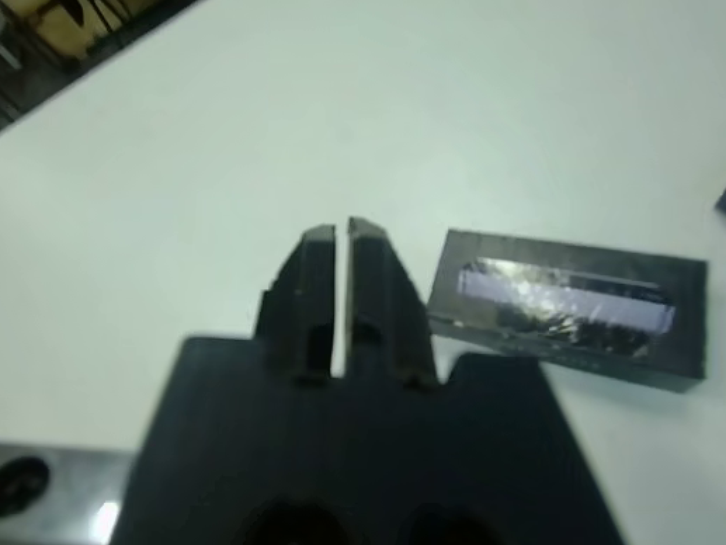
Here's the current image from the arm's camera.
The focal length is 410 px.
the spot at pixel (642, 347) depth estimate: 18.1 cm
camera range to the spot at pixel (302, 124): 34.3 cm
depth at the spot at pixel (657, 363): 17.7 cm
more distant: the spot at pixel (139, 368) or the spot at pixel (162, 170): the spot at pixel (162, 170)
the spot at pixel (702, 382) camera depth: 18.9 cm
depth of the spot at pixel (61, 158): 43.9 cm
